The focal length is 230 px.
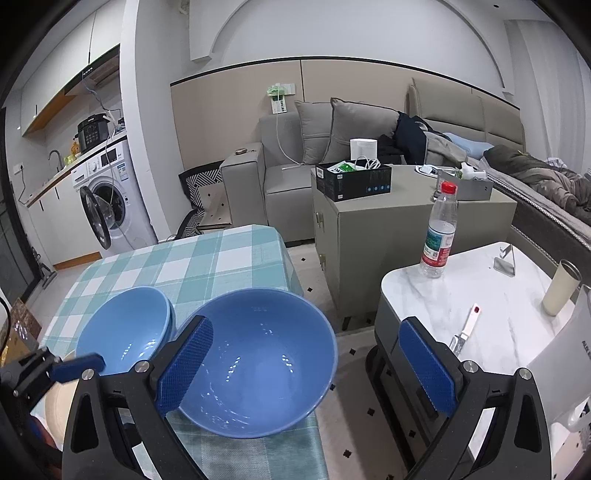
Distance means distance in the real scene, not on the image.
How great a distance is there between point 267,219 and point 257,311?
937mm

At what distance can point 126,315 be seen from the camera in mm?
252

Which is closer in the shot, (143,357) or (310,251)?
(143,357)

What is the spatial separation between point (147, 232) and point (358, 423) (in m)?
1.588

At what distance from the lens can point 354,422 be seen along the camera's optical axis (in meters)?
0.520

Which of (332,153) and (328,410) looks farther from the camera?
(332,153)

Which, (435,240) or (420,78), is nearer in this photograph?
(435,240)

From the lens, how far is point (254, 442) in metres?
0.178

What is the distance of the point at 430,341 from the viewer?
0.269 feet

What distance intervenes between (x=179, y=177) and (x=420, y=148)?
1.691 m

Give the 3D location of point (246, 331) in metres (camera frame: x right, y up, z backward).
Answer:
(-0.072, -0.091, -0.256)

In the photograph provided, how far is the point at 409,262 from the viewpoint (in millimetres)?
606

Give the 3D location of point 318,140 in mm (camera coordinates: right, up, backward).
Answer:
(80, 745, -1328)

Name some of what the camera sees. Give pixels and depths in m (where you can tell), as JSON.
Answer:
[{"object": "water bottle", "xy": [439, 236]}, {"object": "cup", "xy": [561, 288]}, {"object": "grey cabinet", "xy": [369, 240], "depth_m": 0.549}, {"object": "washing machine", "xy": [107, 206]}, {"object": "white marble side table", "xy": [491, 295], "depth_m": 0.408}]

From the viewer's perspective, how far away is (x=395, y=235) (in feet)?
1.797

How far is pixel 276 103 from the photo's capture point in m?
1.368

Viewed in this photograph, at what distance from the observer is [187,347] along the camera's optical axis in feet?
0.270

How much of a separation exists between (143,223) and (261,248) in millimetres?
1263
